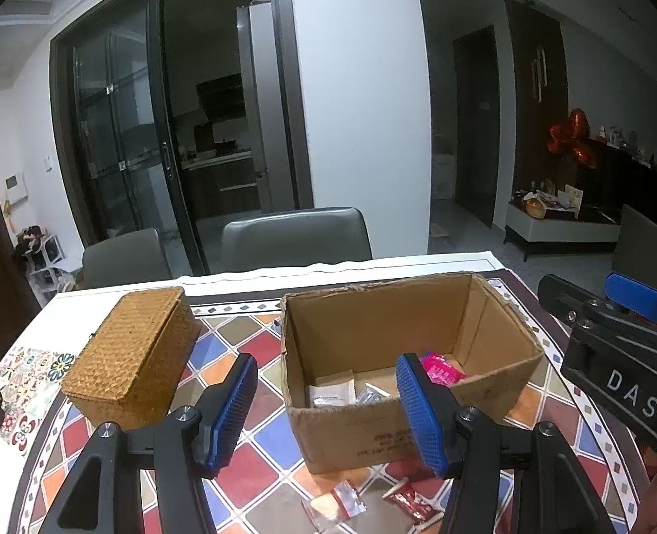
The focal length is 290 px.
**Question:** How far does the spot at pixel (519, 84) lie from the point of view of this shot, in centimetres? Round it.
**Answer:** Looks like 157 centimetres.

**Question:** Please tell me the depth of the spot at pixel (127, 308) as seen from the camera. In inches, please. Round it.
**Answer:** Depth: 16 inches.

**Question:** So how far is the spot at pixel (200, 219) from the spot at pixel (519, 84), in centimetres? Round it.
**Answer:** 371 centimetres

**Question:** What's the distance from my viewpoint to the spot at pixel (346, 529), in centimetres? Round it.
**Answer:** Maybe 20 centimetres.

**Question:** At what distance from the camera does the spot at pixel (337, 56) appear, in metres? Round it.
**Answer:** Around 1.01 metres.

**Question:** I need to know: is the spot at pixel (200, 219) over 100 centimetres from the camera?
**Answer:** Yes.

